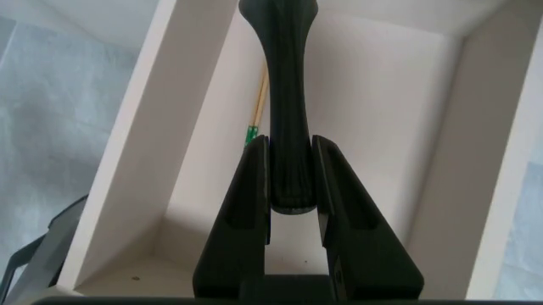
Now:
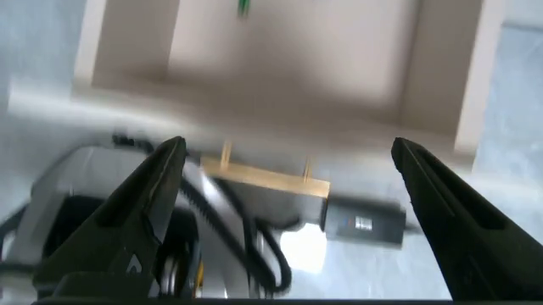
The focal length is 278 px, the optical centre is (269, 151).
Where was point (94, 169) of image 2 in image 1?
hidden
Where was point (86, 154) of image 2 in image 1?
hidden
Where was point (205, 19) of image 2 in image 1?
[204, 177]
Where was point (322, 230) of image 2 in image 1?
out of view
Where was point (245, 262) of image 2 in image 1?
out of view
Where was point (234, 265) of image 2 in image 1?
out of view
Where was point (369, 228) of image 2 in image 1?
out of view
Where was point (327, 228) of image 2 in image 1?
out of view
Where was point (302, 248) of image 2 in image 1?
out of view
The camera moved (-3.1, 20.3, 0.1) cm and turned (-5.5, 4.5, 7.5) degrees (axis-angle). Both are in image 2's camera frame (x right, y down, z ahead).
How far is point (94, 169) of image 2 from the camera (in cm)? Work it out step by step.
Same point in image 1: hidden, so can't triangulate
Estimated depth: about 52.3 cm
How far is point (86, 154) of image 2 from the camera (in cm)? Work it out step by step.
Same point in image 1: hidden, so can't triangulate
Estimated depth: about 52.4 cm
